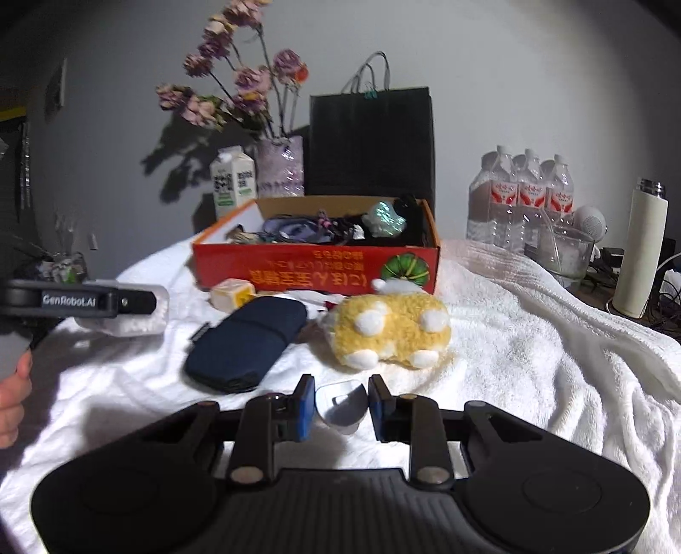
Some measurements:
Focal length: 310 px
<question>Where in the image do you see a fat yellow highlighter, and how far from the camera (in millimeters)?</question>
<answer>fat yellow highlighter not visible</answer>
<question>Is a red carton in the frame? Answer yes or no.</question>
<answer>yes</answer>
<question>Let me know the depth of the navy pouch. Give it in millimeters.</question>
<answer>255mm</answer>
